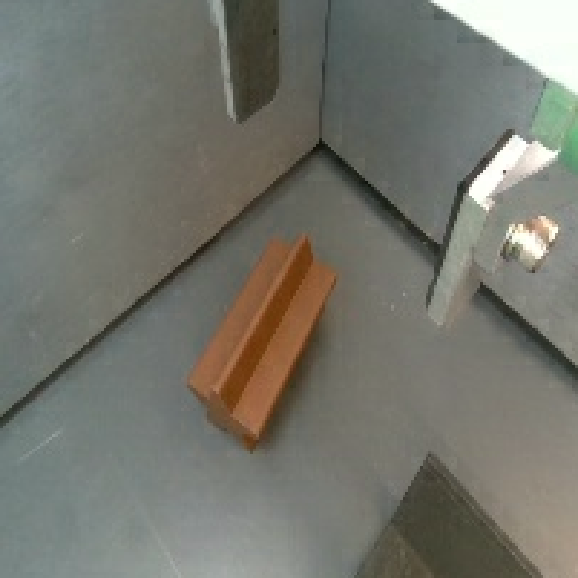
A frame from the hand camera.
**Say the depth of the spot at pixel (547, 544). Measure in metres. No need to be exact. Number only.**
0.26

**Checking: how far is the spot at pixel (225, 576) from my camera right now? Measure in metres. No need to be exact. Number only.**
0.26

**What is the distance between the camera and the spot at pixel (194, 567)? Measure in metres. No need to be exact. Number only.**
0.26

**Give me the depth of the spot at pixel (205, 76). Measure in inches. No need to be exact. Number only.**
14

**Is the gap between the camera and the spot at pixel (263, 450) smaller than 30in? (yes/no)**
Yes.

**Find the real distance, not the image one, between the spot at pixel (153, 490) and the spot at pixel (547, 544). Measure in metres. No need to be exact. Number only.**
0.24

